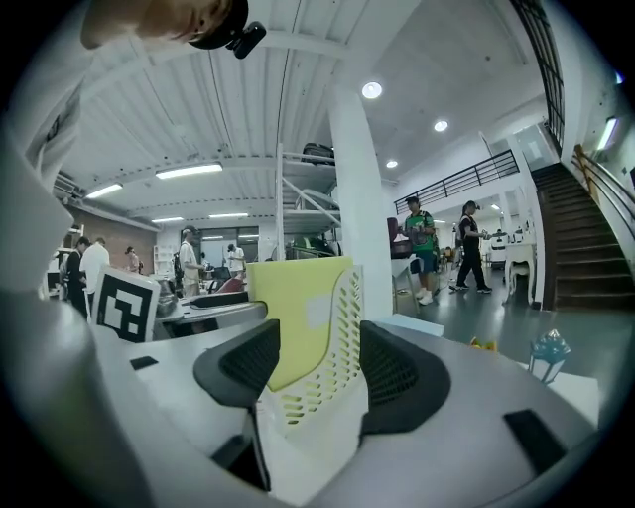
What is the distance between pixel 233,300 and the white file holder near 333,382, measured point to point? (in cm) Digits only.
27
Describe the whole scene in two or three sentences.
A wide-angle view shows black gripper fingers around a pale perforated holder with a yellow-green sheet or folder in it, above a light-coloured table. Behind it is a bright white indoor space with a pillar, shelving, ceiling lights and several people standing or walking. A dark staircase rises on the right, and part of a person wearing a dark cap shows at the top left.
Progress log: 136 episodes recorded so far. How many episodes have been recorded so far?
136 episodes have been recorded so far.
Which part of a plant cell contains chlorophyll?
The chloroplast
Where along the depth axis is the white file holder near 333,382, counting from the camera? (in cm) Digits only.
26
Guess how far pixel 254,207 is from the lens. (in cm) Digits only.
458
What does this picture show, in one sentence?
It shows a gripper at a pale perforated holder with a yellow-green insert, in a busy white room with people and a staircase in the background.
